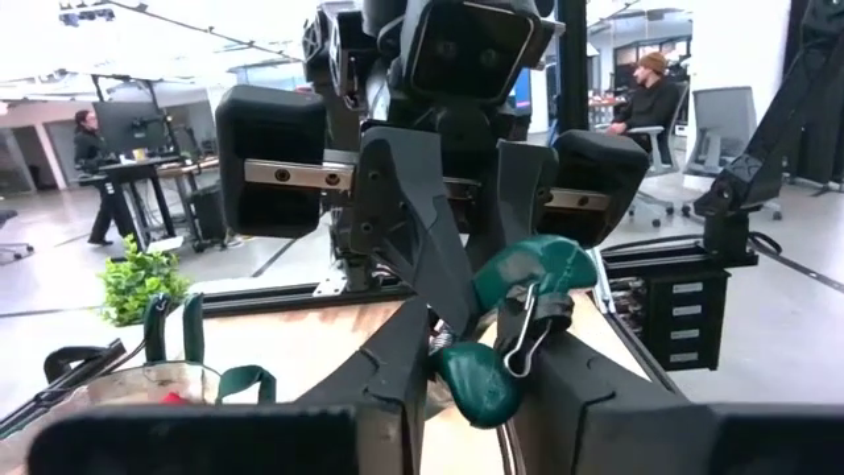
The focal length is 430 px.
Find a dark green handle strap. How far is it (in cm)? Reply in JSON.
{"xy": [241, 376], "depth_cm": 29.4}
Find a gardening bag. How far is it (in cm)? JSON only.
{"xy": [165, 380], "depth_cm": 32.0}
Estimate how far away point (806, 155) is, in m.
3.812
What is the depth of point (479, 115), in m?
0.185
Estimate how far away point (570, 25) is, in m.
0.577
